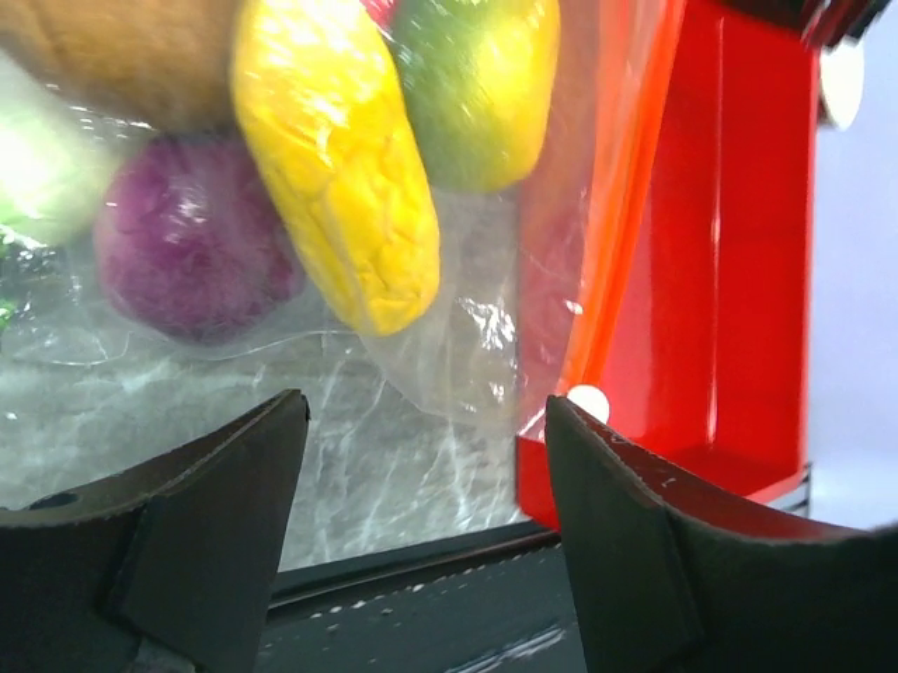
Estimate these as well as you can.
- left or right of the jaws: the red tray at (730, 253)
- The red tray at (730, 253)? right.
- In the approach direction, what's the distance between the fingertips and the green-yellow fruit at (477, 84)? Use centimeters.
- 6.8cm from the fingertips.
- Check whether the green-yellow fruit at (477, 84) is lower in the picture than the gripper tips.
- No.
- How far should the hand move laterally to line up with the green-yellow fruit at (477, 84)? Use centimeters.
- Best guess: 1.3cm right.
